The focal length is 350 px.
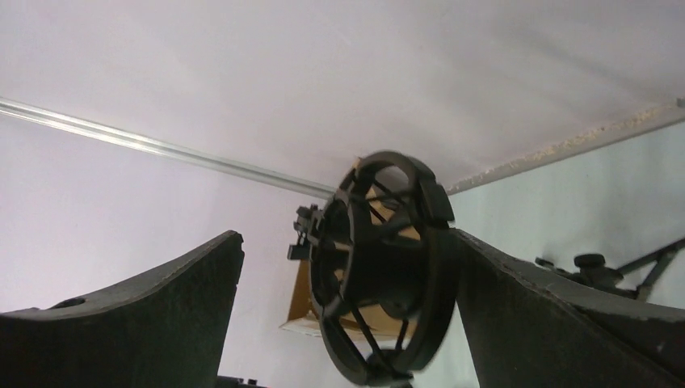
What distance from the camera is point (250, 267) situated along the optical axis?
0.831m

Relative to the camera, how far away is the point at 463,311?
0.425ft

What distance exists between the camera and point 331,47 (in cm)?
35.1

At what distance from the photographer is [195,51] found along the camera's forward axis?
16.11 inches

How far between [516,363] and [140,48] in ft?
1.663

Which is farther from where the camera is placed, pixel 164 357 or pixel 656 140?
pixel 656 140

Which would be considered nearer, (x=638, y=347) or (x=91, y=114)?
(x=638, y=347)

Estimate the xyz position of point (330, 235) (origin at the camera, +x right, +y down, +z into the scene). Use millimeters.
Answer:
(-7, 19, 162)

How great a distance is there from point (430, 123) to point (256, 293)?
0.592m

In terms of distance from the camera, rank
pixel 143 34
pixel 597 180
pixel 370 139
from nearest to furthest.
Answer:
pixel 597 180, pixel 143 34, pixel 370 139

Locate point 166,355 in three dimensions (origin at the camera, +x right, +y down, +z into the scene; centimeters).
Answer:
(-4.5, 4.0, 8.6)

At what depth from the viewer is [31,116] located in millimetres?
746

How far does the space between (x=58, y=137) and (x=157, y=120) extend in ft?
0.964

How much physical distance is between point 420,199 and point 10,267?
0.934 metres

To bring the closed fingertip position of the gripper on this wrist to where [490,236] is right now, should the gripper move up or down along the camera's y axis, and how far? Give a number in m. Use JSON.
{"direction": "down", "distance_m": 0.042}

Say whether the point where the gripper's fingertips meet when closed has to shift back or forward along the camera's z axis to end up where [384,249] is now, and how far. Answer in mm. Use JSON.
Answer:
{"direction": "back", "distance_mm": 28}

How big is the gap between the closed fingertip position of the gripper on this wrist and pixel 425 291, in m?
0.047

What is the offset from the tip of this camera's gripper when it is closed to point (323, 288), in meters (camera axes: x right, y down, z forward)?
(-0.009, 0.024, 0.005)

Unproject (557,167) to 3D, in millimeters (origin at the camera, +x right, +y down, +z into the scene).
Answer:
(257, -34, 418)

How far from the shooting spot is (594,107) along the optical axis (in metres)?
0.352

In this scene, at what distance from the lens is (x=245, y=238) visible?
0.843 m

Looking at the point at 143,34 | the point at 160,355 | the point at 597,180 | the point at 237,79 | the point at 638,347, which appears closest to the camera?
the point at 638,347

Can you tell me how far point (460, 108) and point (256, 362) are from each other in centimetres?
71.7

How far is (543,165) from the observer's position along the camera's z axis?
1.463ft

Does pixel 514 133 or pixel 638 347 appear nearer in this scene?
pixel 638 347

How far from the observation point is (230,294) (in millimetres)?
131

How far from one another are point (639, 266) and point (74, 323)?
0.346 metres
